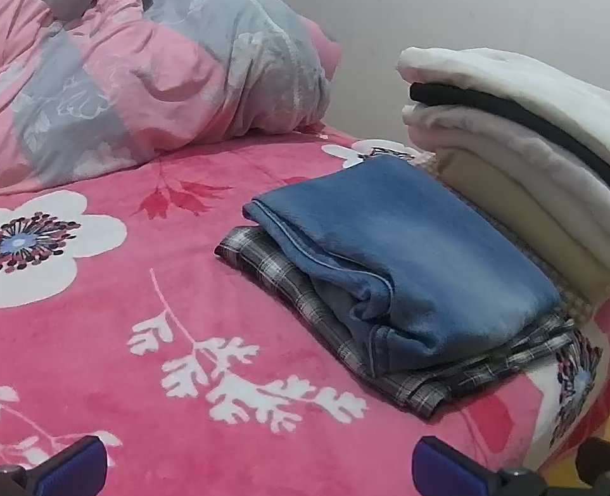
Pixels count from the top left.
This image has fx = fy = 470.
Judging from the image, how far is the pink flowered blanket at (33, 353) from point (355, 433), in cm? 23.8
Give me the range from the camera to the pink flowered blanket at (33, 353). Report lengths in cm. 30.3
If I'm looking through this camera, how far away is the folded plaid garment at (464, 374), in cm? 31.5
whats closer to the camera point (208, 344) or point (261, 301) point (208, 344)
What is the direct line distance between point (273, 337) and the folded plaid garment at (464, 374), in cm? 14.4
